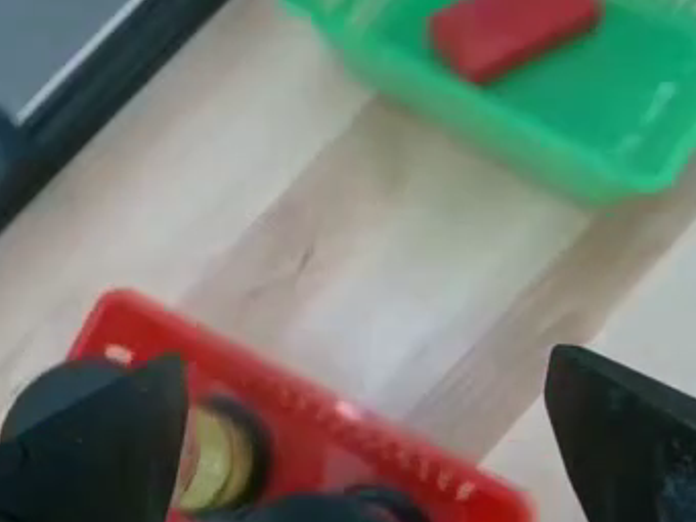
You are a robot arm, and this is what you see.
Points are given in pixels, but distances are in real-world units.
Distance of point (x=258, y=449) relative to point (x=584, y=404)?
Estimated: 0.134 m.
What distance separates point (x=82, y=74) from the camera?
Depth: 0.305 m.
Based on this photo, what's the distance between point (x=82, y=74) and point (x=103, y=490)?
Roughly 0.278 m in a straight line.
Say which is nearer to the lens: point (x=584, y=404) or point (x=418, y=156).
Point (x=584, y=404), by the look of it.
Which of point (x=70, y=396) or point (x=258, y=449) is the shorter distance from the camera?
Point (x=70, y=396), by the look of it.
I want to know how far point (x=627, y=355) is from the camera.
Close to 0.242 m.
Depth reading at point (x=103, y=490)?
It's 0.072 m away.
